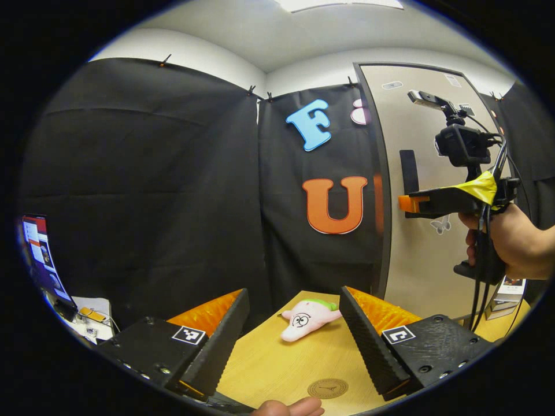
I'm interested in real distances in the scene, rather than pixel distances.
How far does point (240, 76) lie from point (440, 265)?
212.2 cm

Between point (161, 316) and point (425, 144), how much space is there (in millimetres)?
1143

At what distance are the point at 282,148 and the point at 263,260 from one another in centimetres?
73.0

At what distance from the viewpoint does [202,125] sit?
0.789m

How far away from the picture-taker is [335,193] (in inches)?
33.06

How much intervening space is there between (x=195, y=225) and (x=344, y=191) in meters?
0.705

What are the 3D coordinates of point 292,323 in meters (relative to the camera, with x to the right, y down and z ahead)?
(0.038, 0.422, 0.489)

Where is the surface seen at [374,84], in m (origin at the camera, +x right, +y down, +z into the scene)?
(0.233, -0.363, 0.319)

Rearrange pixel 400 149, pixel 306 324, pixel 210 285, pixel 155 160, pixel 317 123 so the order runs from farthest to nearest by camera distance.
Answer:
pixel 317 123 > pixel 210 285 > pixel 155 160 > pixel 306 324 > pixel 400 149

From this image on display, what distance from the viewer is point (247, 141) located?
99.7 centimetres

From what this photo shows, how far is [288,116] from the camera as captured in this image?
1.031m

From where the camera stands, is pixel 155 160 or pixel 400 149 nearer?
pixel 400 149

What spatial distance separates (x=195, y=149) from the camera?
2.533ft

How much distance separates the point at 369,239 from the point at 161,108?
1.179 meters

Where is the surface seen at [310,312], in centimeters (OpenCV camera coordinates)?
(10.1, 40.5, 53.2)

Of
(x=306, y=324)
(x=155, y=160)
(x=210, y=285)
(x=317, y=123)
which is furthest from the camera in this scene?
(x=317, y=123)

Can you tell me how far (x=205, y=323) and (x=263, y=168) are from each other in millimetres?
1019

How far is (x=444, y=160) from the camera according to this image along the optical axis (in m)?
0.260

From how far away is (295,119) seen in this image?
1.007 meters

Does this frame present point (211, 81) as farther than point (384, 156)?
Yes

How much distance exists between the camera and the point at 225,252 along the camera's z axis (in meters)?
0.850

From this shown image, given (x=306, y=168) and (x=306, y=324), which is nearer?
(x=306, y=324)

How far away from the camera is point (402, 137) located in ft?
0.995
